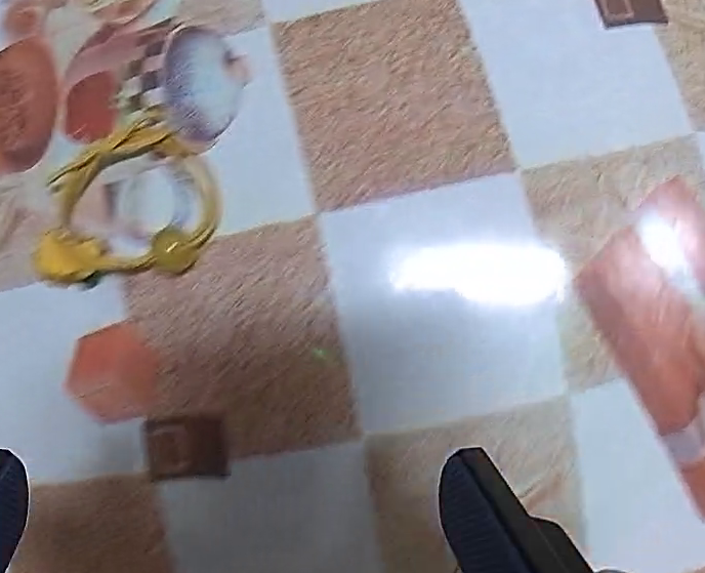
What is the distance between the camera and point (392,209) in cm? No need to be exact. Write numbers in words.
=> eighteen centimetres
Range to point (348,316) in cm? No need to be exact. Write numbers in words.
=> eighteen centimetres
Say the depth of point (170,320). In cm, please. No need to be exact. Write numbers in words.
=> nineteen centimetres
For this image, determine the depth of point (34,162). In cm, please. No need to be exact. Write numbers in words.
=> nineteen centimetres
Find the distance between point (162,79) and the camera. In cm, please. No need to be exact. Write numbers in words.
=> nineteen centimetres
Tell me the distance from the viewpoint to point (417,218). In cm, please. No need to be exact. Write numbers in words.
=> eighteen centimetres
